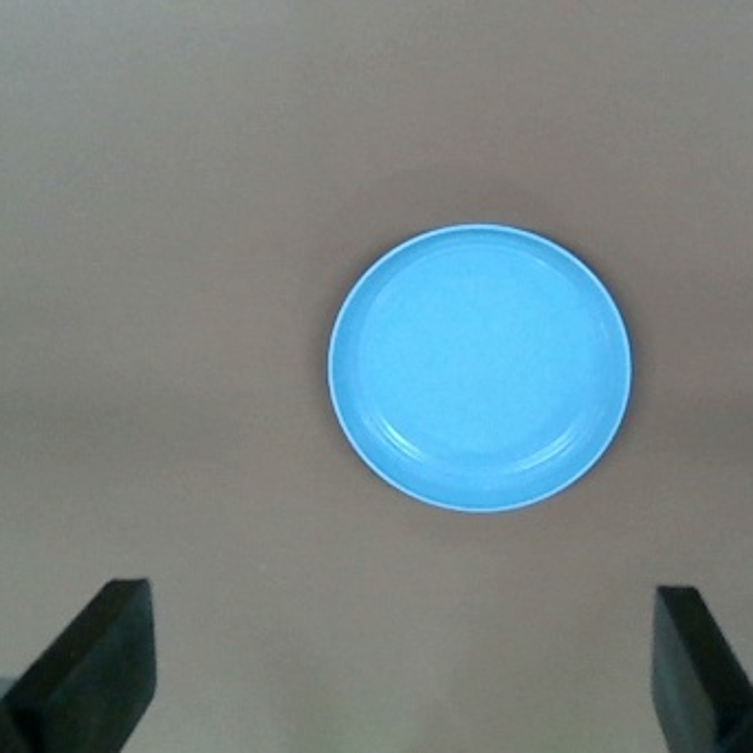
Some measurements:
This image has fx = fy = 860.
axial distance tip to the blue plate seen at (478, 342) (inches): 16.3
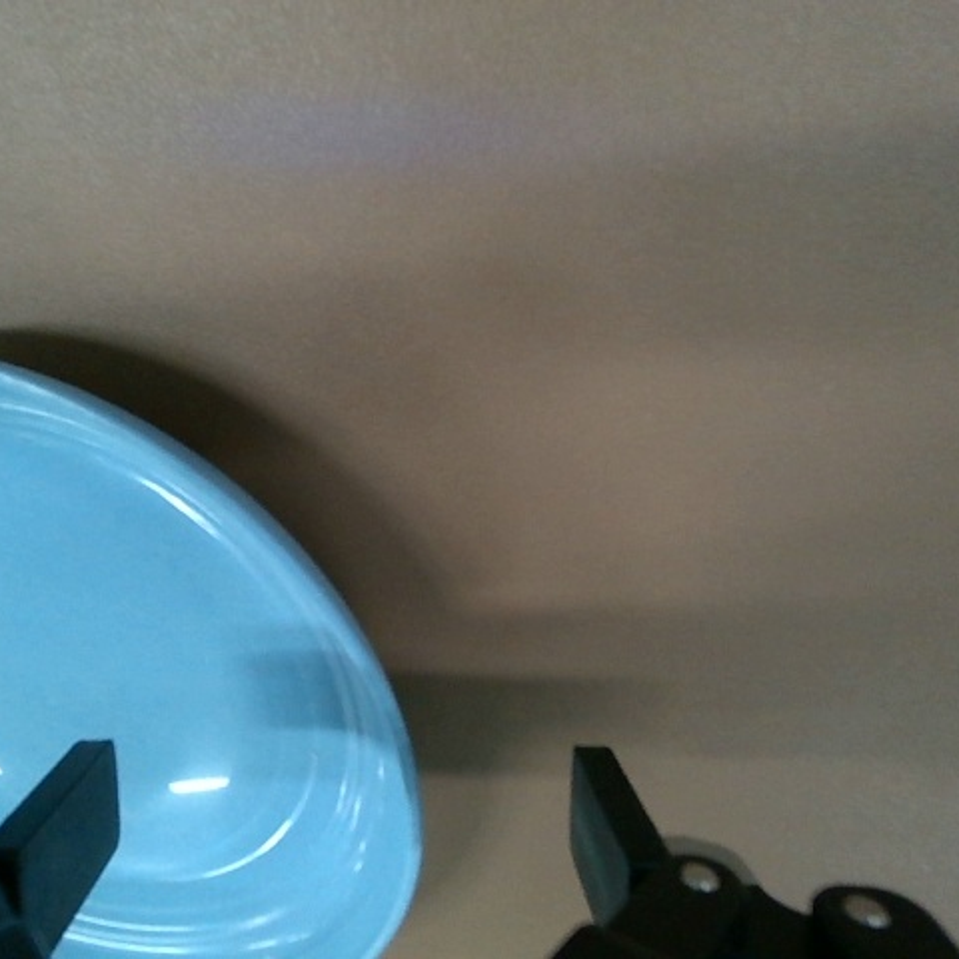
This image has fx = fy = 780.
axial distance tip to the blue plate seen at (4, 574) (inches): 0.9
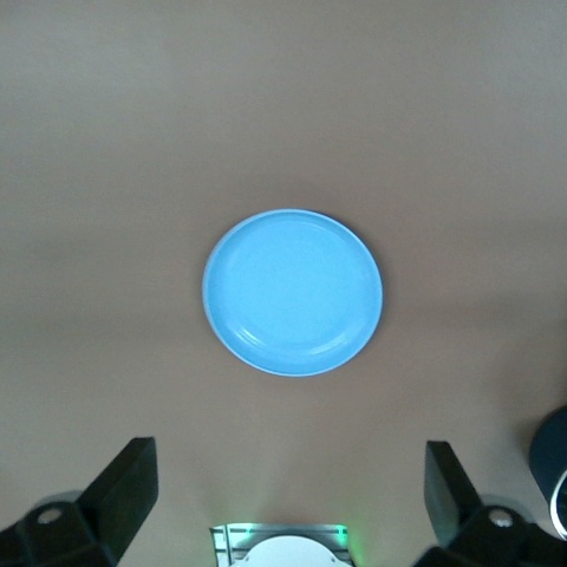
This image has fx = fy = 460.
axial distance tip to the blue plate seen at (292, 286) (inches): 14.5
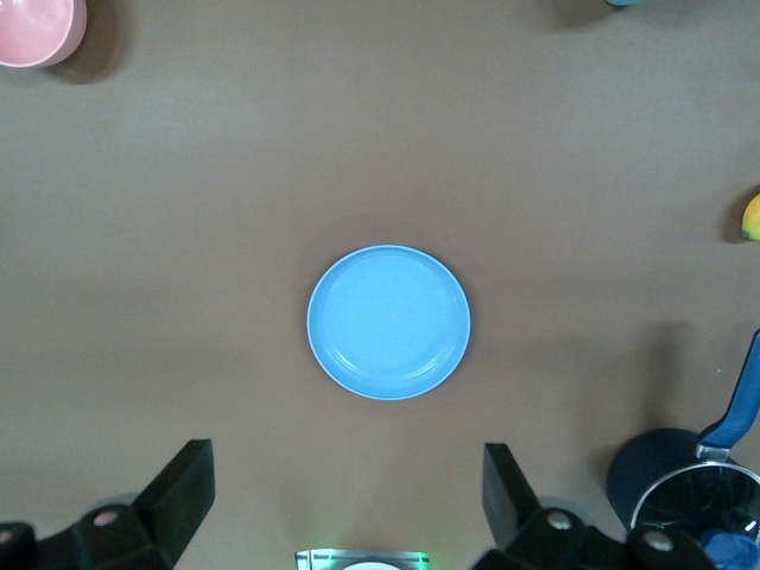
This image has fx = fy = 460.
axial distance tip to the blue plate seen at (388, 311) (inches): 16.3
